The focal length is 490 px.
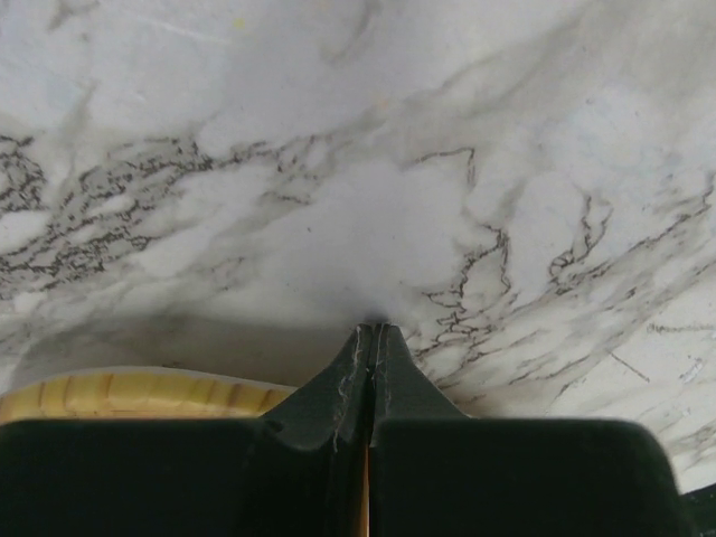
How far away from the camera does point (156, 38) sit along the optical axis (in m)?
0.097

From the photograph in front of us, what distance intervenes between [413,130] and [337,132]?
1.7 cm

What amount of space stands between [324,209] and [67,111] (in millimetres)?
58

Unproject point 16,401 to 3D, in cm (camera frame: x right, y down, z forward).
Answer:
(-9.8, 3.8, 14.8)

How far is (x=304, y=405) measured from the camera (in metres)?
0.085

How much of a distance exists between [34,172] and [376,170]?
0.256 feet

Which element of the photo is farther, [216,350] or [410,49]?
[216,350]

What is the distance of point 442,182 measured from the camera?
11.8 cm

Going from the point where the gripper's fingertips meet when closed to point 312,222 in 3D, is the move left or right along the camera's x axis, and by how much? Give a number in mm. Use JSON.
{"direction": "left", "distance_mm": 18}

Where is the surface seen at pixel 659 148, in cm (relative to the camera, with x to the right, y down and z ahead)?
(7.4, -2.9, 11.2)

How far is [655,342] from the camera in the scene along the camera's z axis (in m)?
0.161

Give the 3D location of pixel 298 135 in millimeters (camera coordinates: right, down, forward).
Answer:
(-13, -30, 110)

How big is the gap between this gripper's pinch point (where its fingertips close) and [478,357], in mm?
39

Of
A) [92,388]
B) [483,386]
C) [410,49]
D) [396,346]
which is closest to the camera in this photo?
[410,49]

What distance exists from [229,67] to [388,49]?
0.032 metres

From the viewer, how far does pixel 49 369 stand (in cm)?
16.3

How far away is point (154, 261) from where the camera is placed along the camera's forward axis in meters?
0.134

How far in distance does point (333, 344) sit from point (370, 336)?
2.9 cm

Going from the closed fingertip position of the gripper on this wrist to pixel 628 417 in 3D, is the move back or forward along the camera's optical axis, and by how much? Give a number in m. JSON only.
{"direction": "forward", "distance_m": 0.044}

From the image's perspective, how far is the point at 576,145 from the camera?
11.2 centimetres

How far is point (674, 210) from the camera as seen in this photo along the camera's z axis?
124 mm

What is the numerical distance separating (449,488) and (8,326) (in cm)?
16.0

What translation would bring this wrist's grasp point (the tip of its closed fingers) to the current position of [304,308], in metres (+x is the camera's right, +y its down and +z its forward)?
(-0.022, -0.009, -0.003)

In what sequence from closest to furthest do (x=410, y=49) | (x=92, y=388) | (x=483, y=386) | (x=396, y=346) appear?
(x=410, y=49) < (x=396, y=346) < (x=92, y=388) < (x=483, y=386)

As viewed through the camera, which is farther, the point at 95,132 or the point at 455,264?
the point at 455,264

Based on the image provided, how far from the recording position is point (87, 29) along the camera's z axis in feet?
0.316

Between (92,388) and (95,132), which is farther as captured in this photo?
(92,388)
